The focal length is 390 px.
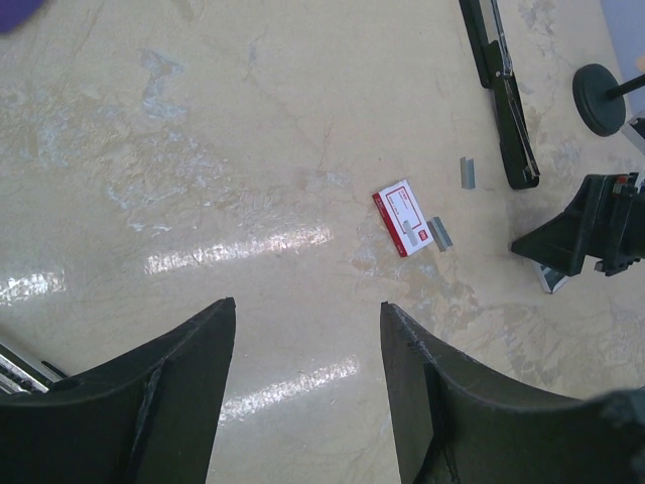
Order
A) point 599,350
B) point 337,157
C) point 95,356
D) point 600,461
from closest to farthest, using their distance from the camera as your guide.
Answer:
point 600,461
point 95,356
point 337,157
point 599,350

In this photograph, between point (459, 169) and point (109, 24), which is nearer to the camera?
point (109, 24)

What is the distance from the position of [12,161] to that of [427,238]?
34.1cm

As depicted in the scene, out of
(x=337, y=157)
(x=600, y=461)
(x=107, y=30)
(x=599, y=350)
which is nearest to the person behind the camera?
(x=600, y=461)

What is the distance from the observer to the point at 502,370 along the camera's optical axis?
1.404 ft

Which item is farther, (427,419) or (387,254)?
(387,254)

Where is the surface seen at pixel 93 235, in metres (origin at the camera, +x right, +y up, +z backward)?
(-0.164, 0.007, -0.270)

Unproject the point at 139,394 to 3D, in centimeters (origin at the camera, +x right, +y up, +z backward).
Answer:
(-3.5, -2.7, -7.1)

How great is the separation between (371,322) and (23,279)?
26.5 centimetres

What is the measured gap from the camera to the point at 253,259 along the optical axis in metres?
0.320

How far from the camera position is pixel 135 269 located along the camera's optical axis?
279mm

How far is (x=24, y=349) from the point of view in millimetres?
243

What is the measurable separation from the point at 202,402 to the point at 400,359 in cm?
5.6

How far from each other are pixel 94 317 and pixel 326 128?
24.9 cm

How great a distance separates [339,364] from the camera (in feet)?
1.114

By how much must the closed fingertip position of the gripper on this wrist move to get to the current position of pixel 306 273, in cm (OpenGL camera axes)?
(-1.1, 0.0, -19.2)

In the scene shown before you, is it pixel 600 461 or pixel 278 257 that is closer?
pixel 600 461

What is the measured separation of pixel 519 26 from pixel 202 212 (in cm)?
52.8

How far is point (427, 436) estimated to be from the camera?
0.272ft

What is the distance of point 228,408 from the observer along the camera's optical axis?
0.959 ft

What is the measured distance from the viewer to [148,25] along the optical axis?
31.2 centimetres

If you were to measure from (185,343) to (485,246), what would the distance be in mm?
409

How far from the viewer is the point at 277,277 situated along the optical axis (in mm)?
327

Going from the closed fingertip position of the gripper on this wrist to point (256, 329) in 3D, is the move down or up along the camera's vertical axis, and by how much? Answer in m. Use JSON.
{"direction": "down", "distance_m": 0.042}

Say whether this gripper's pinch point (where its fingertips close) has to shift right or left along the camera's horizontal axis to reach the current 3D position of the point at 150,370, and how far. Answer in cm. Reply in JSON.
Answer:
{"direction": "left", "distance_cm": 2.9}

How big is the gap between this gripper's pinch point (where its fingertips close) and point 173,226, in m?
0.188

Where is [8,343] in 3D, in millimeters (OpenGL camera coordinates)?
(-198, -61, -240)
